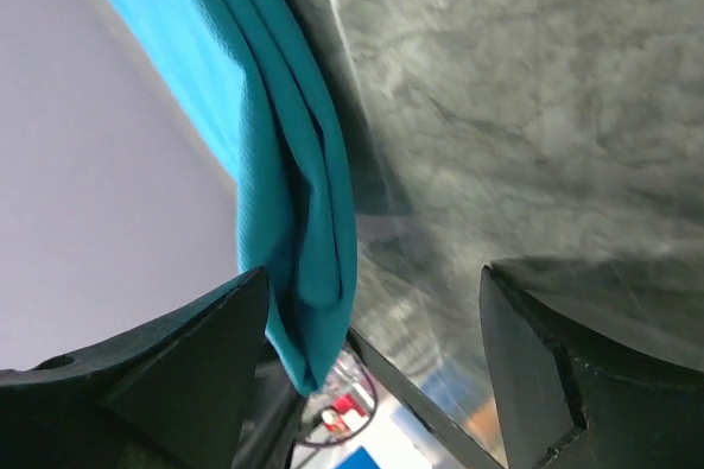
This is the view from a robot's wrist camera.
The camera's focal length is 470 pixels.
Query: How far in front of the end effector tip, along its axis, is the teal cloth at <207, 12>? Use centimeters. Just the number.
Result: 4.6
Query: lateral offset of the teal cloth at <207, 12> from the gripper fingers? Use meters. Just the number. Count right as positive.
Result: -0.046
